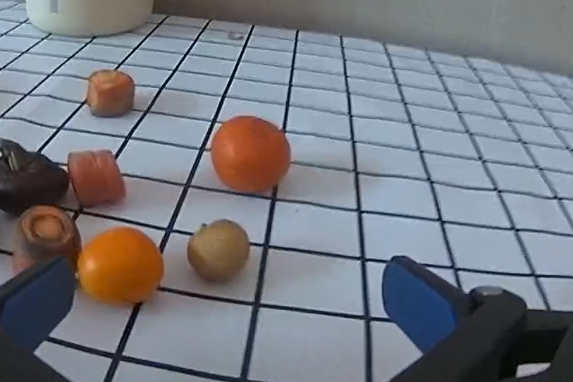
### Is the breadth of the smoother orange at x=249, y=149 smaller than 2 cm?
1: Yes
2: No
2

### distance from camera to the smoother orange at x=249, y=149?
1: 27.1 cm
2: 43.3 cm
3: 69.3 cm
1

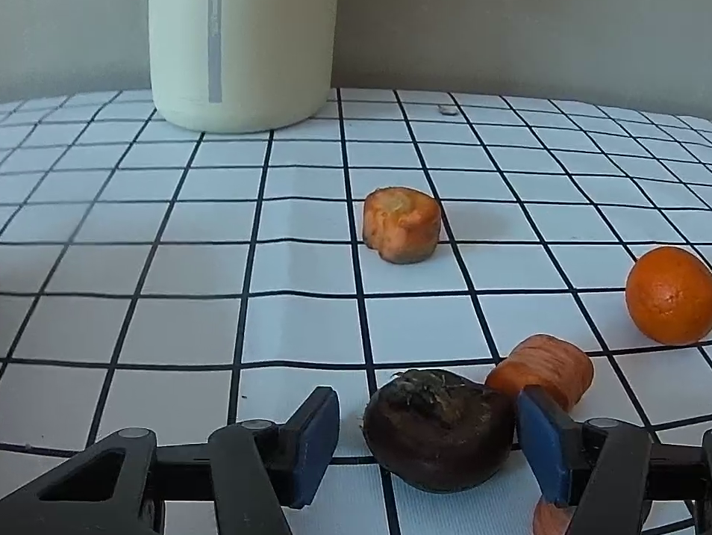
### Is the breadth of the dark fruit at x=439, y=429 smaller than 9 cm?
1: No
2: Yes
2

### distance from camera to the dark fruit at x=439, y=429?
1: 117.1 cm
2: 29.6 cm
3: 14.9 cm
4: 58.9 cm
3

